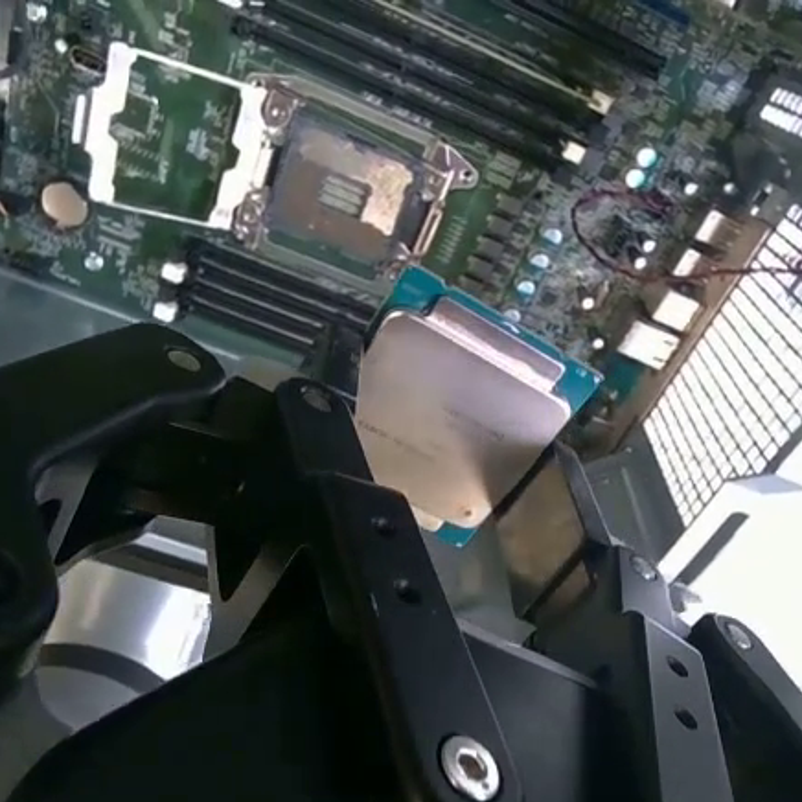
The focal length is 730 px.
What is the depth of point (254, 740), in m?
0.065
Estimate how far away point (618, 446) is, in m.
0.346
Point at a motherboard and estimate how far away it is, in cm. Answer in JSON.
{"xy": [232, 170], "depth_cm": 30.6}
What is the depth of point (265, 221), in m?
0.323
